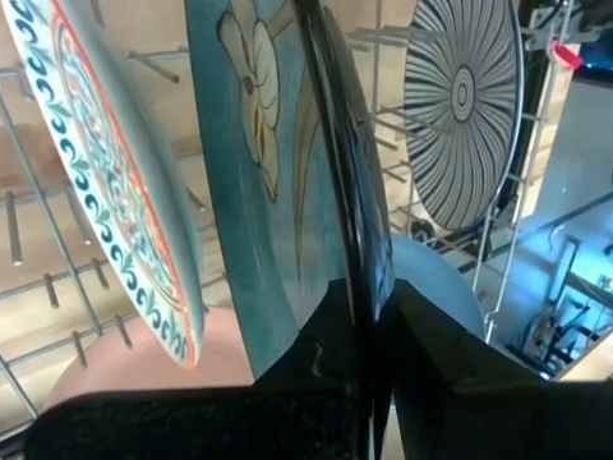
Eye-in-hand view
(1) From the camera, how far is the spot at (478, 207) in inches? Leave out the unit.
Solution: 11.4
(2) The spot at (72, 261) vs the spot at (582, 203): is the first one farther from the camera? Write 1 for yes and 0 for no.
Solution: 0
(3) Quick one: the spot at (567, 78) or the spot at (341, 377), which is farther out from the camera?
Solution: spot at (567, 78)
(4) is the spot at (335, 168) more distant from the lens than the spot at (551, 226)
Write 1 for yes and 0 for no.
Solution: 0
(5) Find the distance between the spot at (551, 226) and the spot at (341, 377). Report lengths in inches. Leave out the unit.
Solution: 129.6
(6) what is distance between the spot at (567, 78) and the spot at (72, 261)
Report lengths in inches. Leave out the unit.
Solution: 29.5
